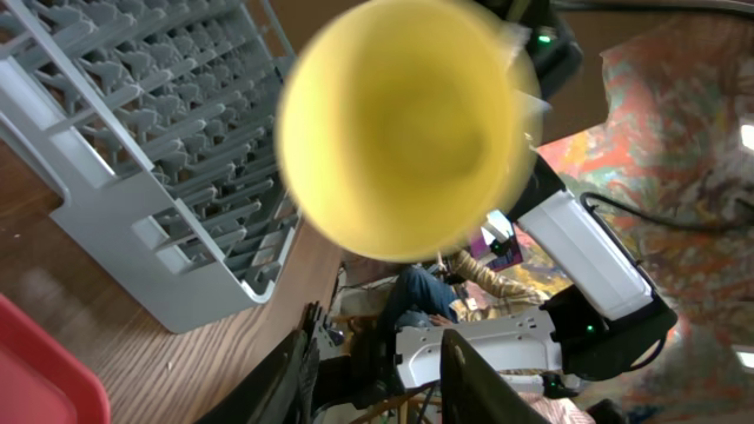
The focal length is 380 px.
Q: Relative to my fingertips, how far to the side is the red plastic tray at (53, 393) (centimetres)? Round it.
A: Should be 23 centimetres left.
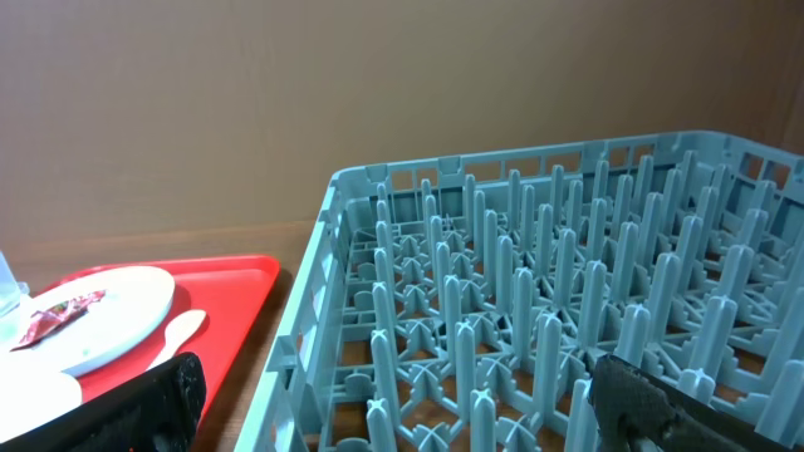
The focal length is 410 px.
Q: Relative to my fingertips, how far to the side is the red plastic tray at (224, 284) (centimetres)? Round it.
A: Should be 21 centimetres left.
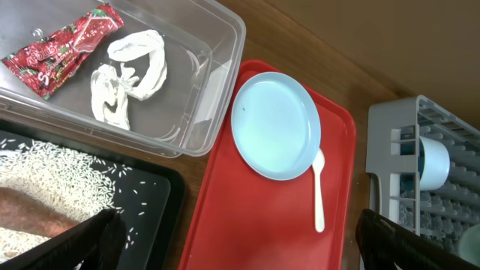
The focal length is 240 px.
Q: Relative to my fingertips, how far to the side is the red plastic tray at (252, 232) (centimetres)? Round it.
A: Should be 2 centimetres right.
